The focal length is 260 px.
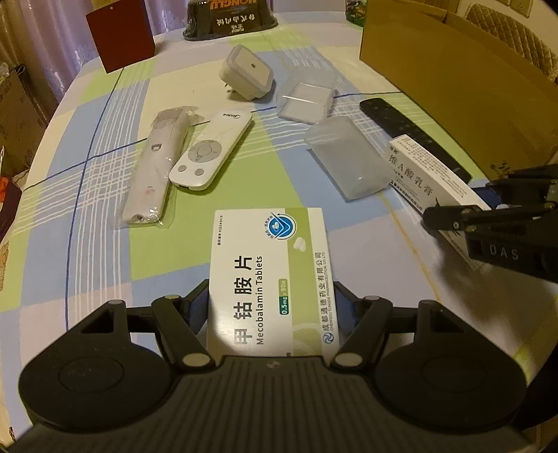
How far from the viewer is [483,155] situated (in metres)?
0.22

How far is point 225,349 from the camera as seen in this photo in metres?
0.12

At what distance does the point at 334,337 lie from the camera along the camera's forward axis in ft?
0.40

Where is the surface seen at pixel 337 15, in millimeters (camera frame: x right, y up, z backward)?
(175, 566, -528)

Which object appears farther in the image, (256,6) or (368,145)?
(256,6)

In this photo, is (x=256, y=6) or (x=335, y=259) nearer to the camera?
(x=335, y=259)

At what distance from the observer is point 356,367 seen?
5.7 cm

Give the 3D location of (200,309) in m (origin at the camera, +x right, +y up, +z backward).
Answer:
(-0.036, -0.042, -0.119)

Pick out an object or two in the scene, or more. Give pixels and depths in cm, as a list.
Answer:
- white-and-green Mecobalamin tablet box (269, 272): 14.1 cm
- white remote (209, 150): 22.6 cm
- plug-in night light (246, 71): 25.8 cm

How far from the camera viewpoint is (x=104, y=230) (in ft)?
0.66

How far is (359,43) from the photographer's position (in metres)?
0.41

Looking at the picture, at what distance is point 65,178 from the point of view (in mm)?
239

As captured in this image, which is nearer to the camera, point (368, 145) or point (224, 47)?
point (368, 145)

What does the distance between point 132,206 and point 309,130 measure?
18.2 centimetres

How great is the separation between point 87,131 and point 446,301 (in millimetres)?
454

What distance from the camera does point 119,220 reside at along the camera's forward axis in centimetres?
20.6

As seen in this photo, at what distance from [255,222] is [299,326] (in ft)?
0.22

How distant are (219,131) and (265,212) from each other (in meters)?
0.13
